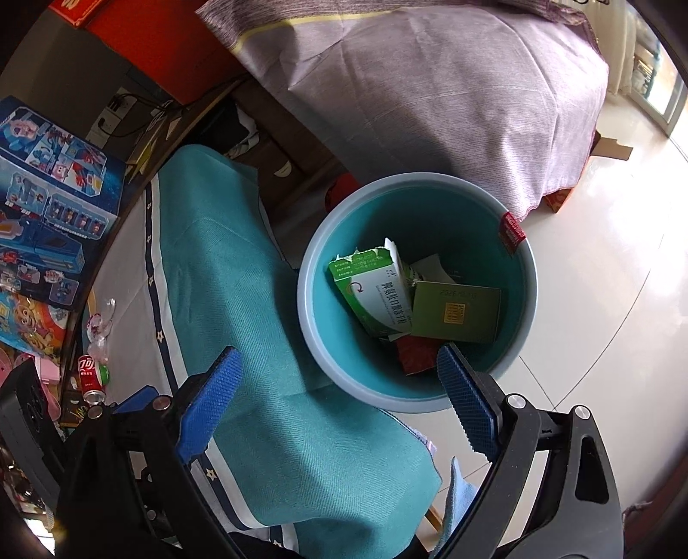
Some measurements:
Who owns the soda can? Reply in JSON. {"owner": null, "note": "can't tell from the photo"}
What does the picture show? A gripper with blue pads is held over a round bin containing a few small boxes, next to a cloth-covered table on a pale tiled floor.
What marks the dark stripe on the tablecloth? The dark stripe is marked with small stars.
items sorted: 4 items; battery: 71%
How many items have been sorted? 4 items have been sorted.
I'd like to know which is nearer the camera: the purple-grey cover @ <452, 95> or the red wrapper @ <415, 355>. The purple-grey cover.
Where along the depth axis is the spot at pixel <363, 371>, counting from the camera? Roughly 10.8 inches from the viewpoint.
How far into the scene is the olive box @ <456, 314>, counting from the camera? Its depth is about 10.2 inches.
